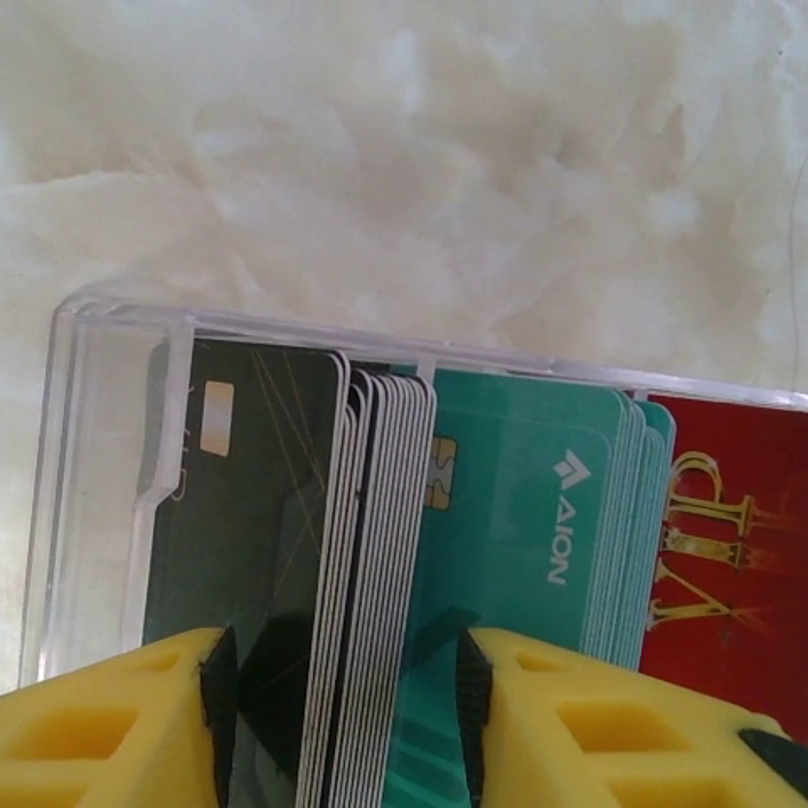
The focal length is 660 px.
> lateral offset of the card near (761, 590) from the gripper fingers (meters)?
0.06 meters right.
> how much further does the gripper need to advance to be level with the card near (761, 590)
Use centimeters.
About 1 centimeter.
